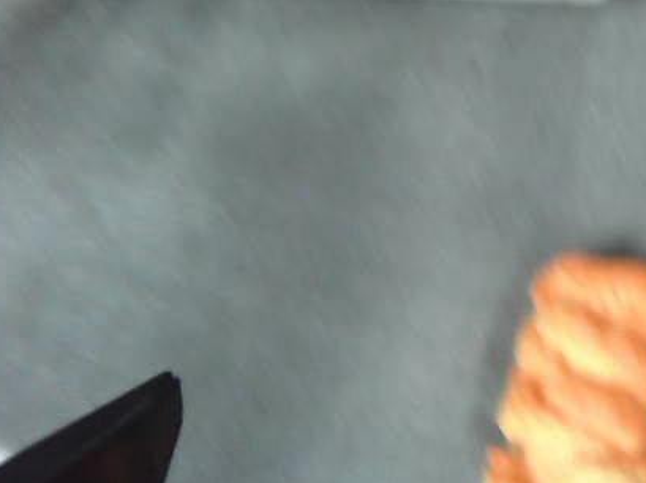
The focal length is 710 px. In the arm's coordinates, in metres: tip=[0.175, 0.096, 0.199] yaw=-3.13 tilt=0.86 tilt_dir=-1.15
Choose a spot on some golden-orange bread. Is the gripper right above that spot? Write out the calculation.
Golden-orange bread: at (588, 403)
Going straight down, the gripper lands at: (597, 459)
Offset right in the image ≈ -0.001 m
Offset up in the image ≈ 0.019 m
Image right, in the arm's axes = (cos(yaw), sin(yaw)) = (cos(-3.13), sin(-3.13)) = (-1.000, -0.012)
Image up, in the arm's axes = (-sin(yaw), cos(yaw)) = (0.012, -1.000)
Move = offset right * image right + offset up * image up = -0.001 * (-1.000, -0.012) + 0.019 * (0.012, -1.000) = (0.001, -0.019) m
New position = tip + move = (0.175, 0.096) + (0.001, -0.019) = (0.176, 0.077) m
Distance to move = sqrt(0.001^2 + (-0.019)^2) = 0.019 m
Lined up (within 0.02 m)? 0.019 < 0.02, so yes
